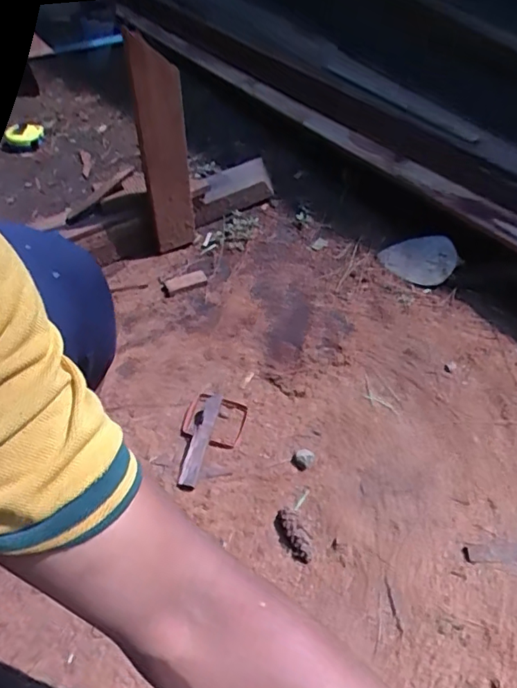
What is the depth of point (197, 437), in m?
0.644
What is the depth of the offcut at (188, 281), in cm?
84.5
